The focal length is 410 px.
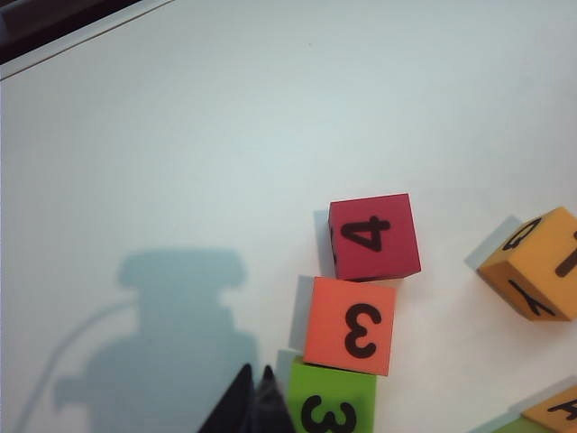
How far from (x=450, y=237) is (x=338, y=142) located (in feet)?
0.37

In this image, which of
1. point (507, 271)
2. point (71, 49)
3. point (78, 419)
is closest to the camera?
point (507, 271)

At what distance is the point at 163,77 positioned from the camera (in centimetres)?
34.7

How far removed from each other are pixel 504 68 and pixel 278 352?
0.28 m

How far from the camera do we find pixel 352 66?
0.34m

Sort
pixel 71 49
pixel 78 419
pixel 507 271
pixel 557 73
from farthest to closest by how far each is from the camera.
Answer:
pixel 71 49, pixel 557 73, pixel 78 419, pixel 507 271

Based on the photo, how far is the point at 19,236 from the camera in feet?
1.05

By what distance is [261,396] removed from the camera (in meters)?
0.08

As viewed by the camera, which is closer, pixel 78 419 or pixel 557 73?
pixel 78 419

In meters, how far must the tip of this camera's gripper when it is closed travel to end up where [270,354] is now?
0.20

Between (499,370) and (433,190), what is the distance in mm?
133

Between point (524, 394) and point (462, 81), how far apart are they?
0.24 metres

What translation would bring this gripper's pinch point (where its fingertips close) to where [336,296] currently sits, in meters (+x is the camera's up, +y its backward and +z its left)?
(-0.010, -0.153, -0.034)

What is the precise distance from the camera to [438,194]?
1.023ft

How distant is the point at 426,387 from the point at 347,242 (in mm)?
118

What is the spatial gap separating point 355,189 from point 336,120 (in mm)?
60

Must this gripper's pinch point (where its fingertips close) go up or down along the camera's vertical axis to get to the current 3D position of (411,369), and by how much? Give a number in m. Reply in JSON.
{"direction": "down", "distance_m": 0.067}

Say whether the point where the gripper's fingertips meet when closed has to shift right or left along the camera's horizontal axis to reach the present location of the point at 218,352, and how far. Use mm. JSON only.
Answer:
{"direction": "left", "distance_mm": 46}

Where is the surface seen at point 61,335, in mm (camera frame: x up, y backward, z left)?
(-86, -302, 172)

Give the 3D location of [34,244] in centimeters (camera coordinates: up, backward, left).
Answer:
(-2.0, -32.0, 20.3)

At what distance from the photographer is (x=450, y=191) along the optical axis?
312mm

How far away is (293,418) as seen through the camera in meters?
0.23

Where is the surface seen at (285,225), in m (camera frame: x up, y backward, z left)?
(-0.006, -0.313, 0.008)

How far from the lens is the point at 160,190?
324mm

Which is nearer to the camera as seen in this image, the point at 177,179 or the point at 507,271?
the point at 507,271

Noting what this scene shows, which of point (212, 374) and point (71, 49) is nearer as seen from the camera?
point (212, 374)

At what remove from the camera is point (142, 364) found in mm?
294
